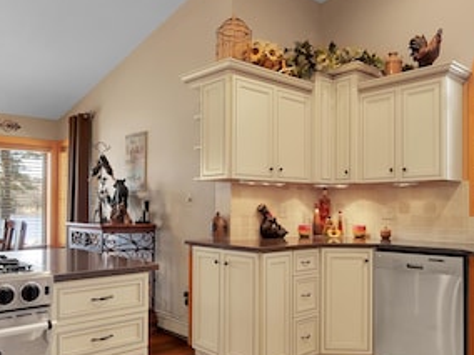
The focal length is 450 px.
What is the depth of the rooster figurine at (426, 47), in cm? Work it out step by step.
Edge pixels: (440, 28), (416, 66)
Physical size: about 35.6 cm
Size in the image = sqrt((440 - 416)^2 + (66 - 28)^2) = 45 px
Distance from the camera = focal length * physical size / size in the image = 450 * 35.6 / 45 = 356.0 cm
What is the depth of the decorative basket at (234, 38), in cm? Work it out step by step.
Edge pixels: (234, 16), (234, 59)
Physical size: about 34.6 cm
Size in the image = 59 - 16 = 43 px
Distance from the camera = focal length * physical size / size in the image = 450 * 34.6 / 43 = 362.1 cm
